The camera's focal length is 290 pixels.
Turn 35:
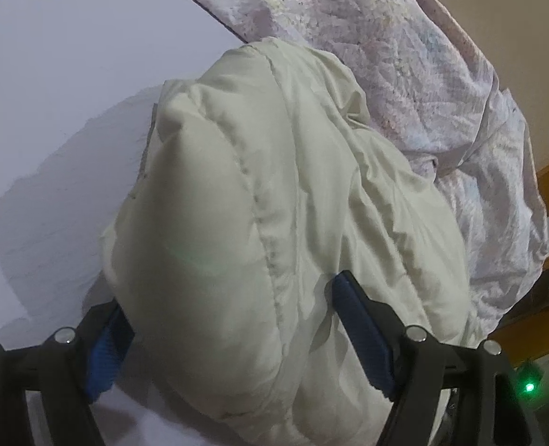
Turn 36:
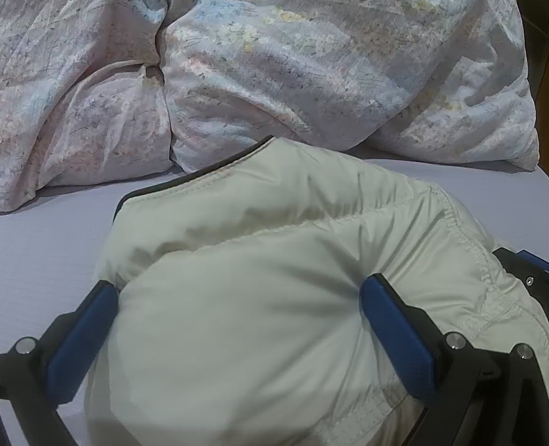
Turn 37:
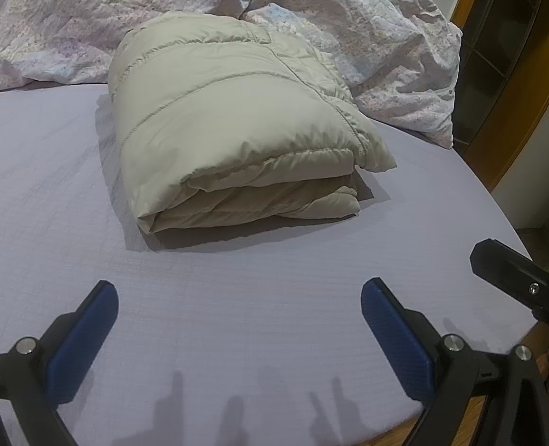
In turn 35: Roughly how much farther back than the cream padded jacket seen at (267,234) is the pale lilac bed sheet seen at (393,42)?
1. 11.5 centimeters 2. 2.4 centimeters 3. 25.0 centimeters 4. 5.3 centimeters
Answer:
3
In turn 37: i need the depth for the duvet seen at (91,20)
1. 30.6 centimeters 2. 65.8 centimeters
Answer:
1
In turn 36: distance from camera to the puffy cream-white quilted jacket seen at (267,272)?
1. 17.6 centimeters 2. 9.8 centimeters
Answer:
2
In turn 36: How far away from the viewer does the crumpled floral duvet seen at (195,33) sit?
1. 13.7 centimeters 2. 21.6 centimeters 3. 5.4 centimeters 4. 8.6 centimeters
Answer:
2
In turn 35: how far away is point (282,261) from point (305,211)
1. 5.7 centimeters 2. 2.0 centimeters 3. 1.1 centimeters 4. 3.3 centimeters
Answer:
4
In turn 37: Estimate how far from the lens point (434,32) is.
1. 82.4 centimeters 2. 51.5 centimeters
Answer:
2
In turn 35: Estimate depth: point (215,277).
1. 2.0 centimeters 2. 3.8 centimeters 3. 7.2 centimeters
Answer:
3
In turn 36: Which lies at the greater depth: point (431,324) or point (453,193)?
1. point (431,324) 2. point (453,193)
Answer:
2
